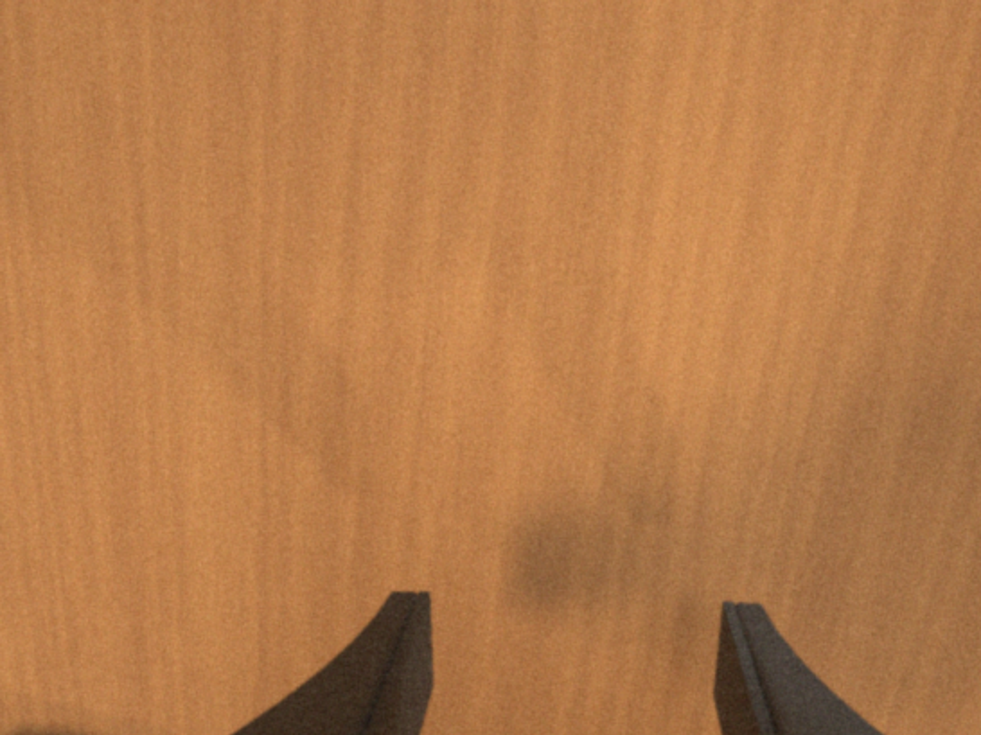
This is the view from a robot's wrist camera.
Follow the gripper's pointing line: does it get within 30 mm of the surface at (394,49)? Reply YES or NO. NO
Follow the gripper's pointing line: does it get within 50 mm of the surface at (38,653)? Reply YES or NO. NO
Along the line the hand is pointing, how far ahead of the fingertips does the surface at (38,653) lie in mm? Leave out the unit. 21
